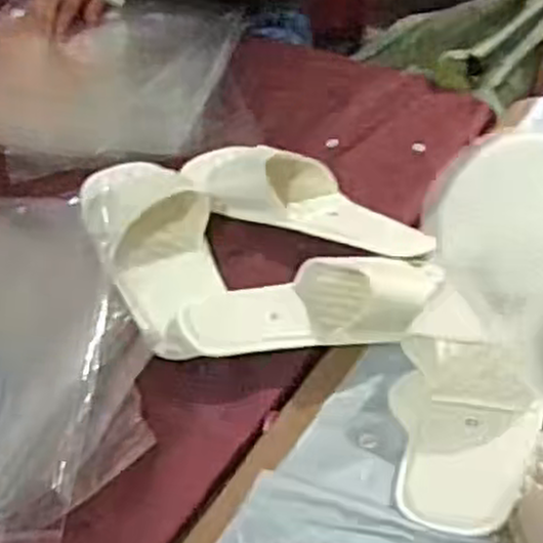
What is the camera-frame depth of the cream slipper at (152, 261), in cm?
80.0
